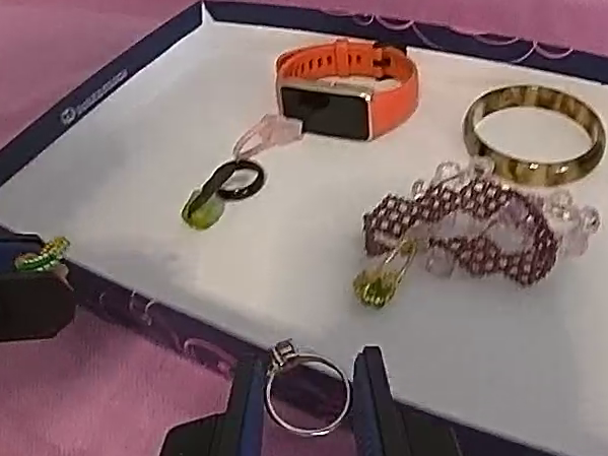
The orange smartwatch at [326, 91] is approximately 62 mm in width.
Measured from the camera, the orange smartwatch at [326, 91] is 259 mm away.
